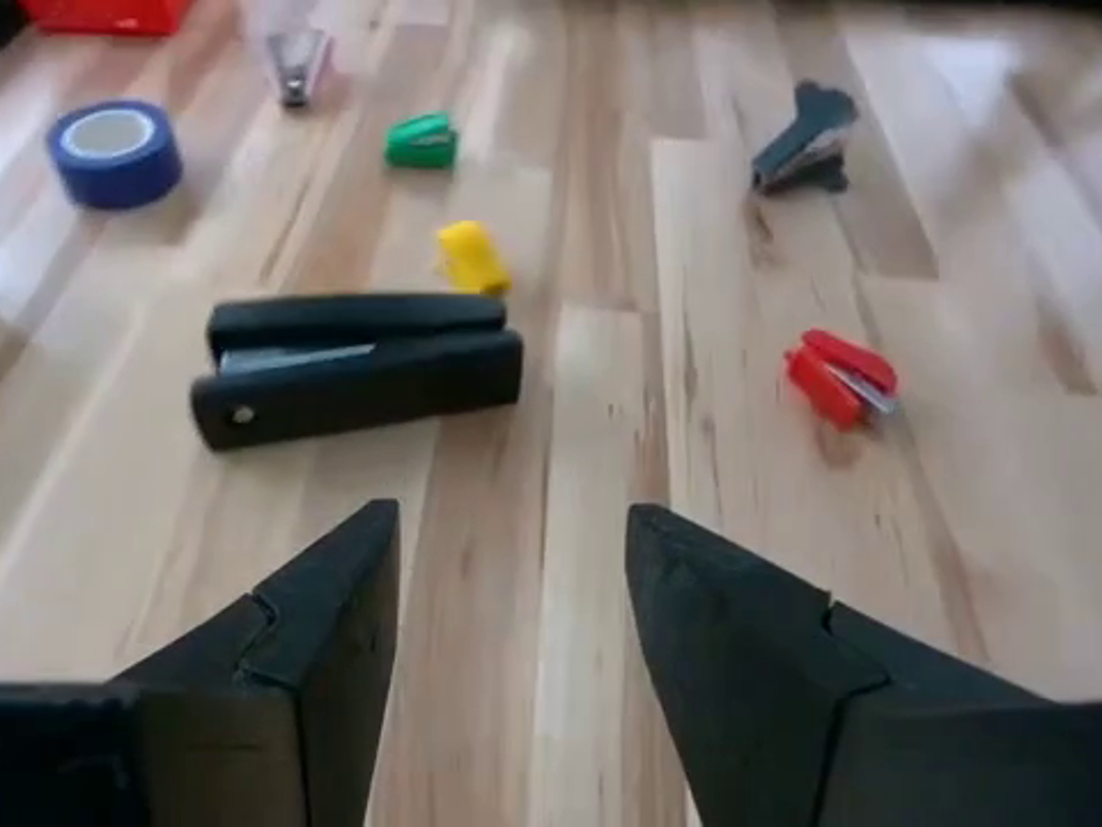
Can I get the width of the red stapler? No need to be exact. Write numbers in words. four centimetres
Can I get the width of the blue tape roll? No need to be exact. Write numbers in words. six centimetres
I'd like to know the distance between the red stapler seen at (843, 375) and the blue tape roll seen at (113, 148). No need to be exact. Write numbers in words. thirty-five centimetres
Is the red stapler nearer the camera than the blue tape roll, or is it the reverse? the red stapler
